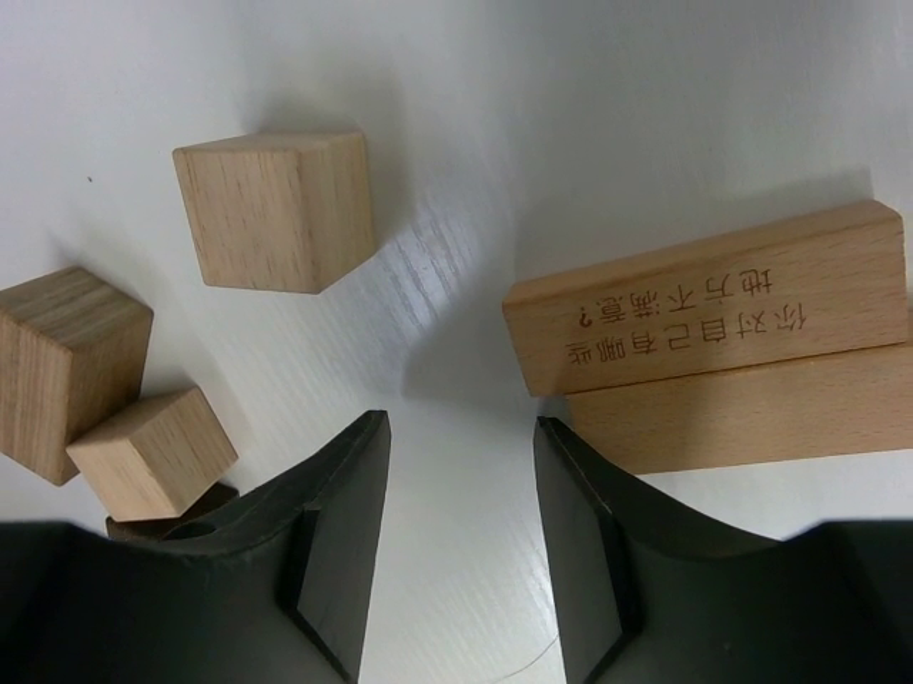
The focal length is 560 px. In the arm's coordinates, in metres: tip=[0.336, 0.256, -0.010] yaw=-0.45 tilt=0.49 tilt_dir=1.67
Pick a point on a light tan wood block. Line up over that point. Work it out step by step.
Light tan wood block: at (806, 285)
Spot straight below the gripper: (464, 414)
Offset right in the image ≈ 0.072 m
Offset up in the image ≈ 0.049 m
Image right, in the arm's axes = (cos(yaw), sin(yaw)) = (cos(-0.45), sin(-0.45)) = (0.900, -0.435)
Image up, in the arm's axes = (-sin(yaw), cos(yaw)) = (0.435, 0.900)
Move = offset right × image right + offset up × image up = 0.072 × (0.900, -0.435) + 0.049 × (0.435, 0.900) = (0.086, 0.013) m
Target = tip + move = (0.336, 0.256) + (0.086, 0.013) = (0.422, 0.269) m
Distance to move = √(0.086² + 0.013²) = 0.087 m
Lined up before the move (within 0.02 m)? 0.087 ≥ 0.02, so no
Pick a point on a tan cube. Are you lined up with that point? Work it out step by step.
Tan cube: at (153, 459)
Spot straight below the gripper: (464, 414)
Offset right in the image ≈ -0.087 m
Offset up in the image ≈ -0.014 m
Image right, in the arm's axes = (cos(yaw), sin(yaw)) = (cos(-0.45), sin(-0.45)) = (0.900, -0.435)
Image up, in the arm's axes = (-sin(yaw), cos(yaw)) = (0.435, 0.900)
Move = offset right × image right + offset up × image up = -0.087 × (0.900, -0.435) + (-0.014) × (0.435, 0.900) = (-0.084, 0.025) m
Target = tip + move = (0.336, 0.256) + (-0.084, 0.025) = (0.252, 0.281) m
Distance to move = √((-0.084)² + 0.025²) = 0.088 m
Lined up (within 0.02 m)? 0.088 ≥ 0.02, so no
